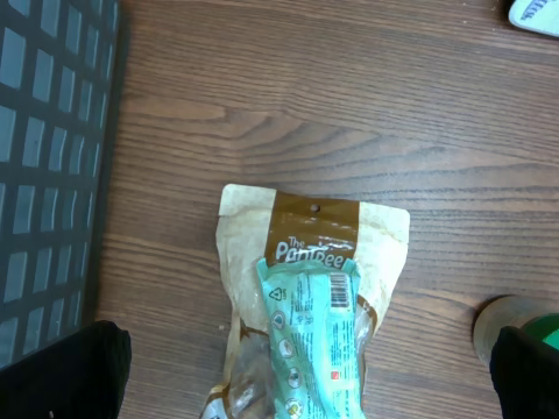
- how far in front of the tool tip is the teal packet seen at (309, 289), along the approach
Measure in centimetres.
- Approximately 14.4 cm.
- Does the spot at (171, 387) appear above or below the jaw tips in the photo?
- In the photo, the spot at (171, 387) is below the jaw tips.
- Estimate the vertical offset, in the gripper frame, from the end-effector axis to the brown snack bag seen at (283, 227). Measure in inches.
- Move the gripper 2.7 in down.
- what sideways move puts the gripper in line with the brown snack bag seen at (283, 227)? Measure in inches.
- About 0.7 in to the left, I think.
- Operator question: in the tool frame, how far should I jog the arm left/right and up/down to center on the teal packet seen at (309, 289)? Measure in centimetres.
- Go 0.2 cm to the right and 9.5 cm down.
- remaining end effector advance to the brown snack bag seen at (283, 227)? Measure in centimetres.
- Looks like 18.6 cm.
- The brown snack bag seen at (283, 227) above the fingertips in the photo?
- Yes.
